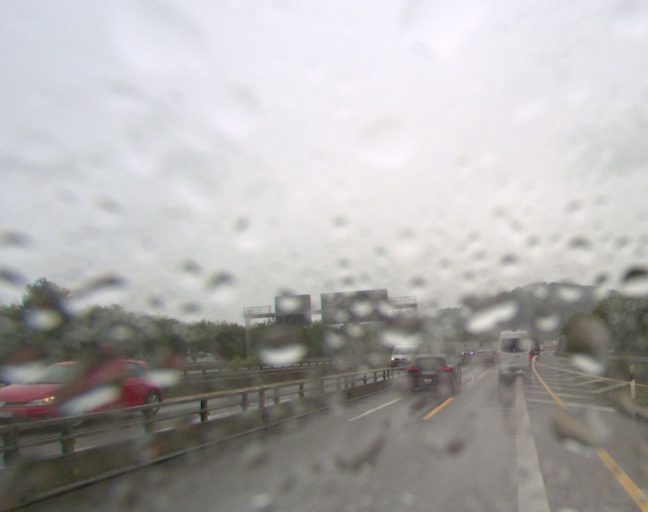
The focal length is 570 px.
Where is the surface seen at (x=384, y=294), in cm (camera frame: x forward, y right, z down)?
(7922, 851, 501)

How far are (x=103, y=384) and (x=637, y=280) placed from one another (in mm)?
47840

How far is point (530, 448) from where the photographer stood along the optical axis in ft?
26.3

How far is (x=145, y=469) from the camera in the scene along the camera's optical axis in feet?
28.8

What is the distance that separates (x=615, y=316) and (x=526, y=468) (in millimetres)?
52122

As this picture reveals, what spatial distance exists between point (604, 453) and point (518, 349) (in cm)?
2396

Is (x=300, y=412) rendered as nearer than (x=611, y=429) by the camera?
No

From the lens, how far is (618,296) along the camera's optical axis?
2336 inches

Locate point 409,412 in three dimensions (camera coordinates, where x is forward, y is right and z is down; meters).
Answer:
(20.43, 3.08, 5.54)

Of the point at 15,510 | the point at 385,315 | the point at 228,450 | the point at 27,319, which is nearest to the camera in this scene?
the point at 15,510

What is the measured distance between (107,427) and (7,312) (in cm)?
5092

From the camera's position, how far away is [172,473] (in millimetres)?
8938

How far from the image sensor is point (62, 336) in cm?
5584

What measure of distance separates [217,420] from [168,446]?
1510 mm

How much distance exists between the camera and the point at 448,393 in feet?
65.6

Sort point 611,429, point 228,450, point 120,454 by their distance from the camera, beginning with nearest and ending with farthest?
1. point 120,454
2. point 611,429
3. point 228,450

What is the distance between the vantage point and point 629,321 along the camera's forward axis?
1976 inches

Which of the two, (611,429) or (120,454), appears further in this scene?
(611,429)

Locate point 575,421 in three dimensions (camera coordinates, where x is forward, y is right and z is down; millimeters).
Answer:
(10703, 5109, 3306)

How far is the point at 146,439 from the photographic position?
29.5ft

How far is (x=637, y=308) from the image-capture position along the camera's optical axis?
50587mm

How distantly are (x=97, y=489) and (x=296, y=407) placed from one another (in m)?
6.75

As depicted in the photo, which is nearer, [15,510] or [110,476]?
[15,510]
